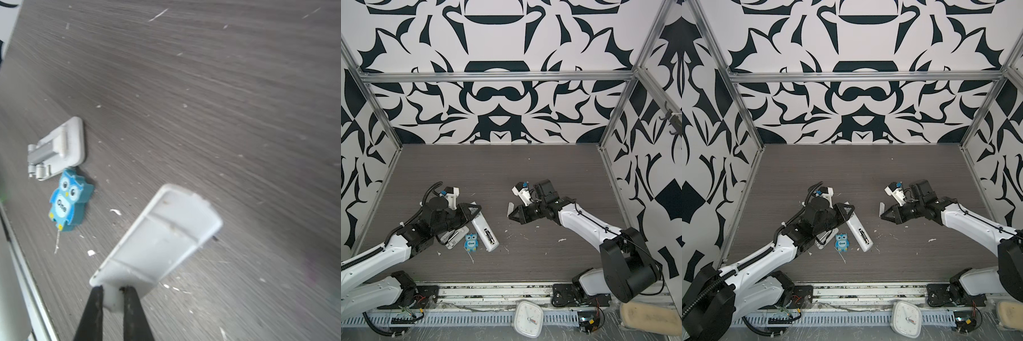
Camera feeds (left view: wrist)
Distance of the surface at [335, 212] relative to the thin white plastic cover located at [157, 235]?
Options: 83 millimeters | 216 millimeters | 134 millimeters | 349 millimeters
134 millimeters
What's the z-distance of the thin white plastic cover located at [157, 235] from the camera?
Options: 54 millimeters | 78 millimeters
78 millimeters
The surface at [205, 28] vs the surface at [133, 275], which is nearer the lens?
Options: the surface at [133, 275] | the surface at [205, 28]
the surface at [133, 275]
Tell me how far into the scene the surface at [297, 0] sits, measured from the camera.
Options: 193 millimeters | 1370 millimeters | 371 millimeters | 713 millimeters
193 millimeters
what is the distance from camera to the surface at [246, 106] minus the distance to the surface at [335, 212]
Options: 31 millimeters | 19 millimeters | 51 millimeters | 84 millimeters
31 millimeters
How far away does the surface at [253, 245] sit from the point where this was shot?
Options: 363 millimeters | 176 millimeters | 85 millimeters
176 millimeters
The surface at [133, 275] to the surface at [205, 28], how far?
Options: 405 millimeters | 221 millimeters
221 millimeters
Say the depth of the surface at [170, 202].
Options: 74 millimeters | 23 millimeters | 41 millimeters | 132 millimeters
74 millimeters
